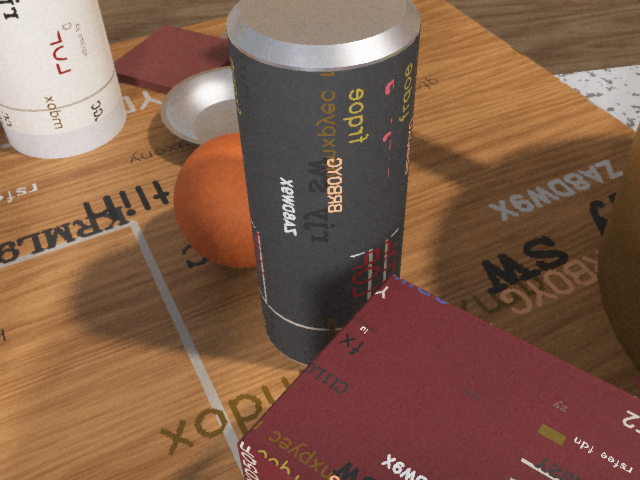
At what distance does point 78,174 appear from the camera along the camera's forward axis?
0.352m

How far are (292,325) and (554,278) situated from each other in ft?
0.394

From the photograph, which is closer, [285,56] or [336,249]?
[285,56]

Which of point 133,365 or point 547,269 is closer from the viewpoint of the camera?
point 133,365

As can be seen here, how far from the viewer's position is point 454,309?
7.08 inches

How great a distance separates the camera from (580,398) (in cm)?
16.0

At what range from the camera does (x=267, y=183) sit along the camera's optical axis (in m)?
0.203

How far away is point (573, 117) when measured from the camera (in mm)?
377

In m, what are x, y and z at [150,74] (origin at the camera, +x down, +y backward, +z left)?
(-0.098, -0.409, 0.101)

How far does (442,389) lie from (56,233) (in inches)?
8.74

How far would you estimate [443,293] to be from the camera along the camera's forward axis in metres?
0.288

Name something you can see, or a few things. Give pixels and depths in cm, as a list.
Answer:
- can (323,154): 18.8 cm

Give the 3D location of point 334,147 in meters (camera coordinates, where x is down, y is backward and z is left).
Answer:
(-0.025, -0.186, -0.004)

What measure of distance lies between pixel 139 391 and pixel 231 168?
0.297ft

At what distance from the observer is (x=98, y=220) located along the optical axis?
1.070 feet

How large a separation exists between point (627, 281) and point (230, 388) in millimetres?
153

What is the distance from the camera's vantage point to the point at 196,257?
0.307m

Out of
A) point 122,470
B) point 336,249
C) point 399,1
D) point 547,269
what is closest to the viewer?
point 399,1
